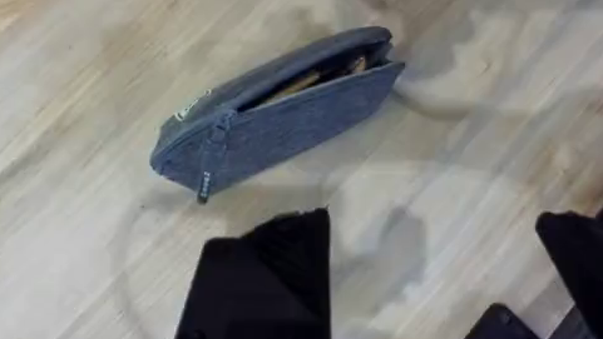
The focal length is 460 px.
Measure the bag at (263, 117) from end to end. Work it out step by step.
Actual size ~ 22.4 cm
Endpoints: (157, 171), (386, 55)
Size in pixels = sqrt((386 - 157)**2 + (171 - 55)**2) = 257 px
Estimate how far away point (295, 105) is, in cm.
36.1
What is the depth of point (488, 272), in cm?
47.0
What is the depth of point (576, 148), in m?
0.497
